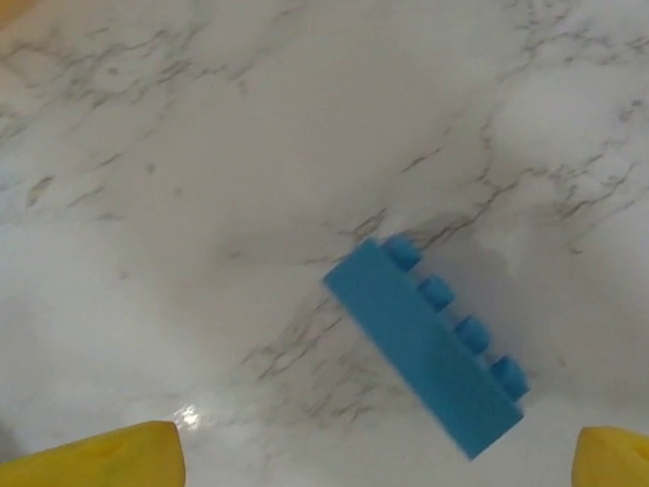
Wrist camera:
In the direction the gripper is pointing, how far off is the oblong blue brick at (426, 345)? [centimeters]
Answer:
5.7 centimeters
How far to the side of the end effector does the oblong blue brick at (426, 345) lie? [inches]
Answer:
Right 0.5 inches
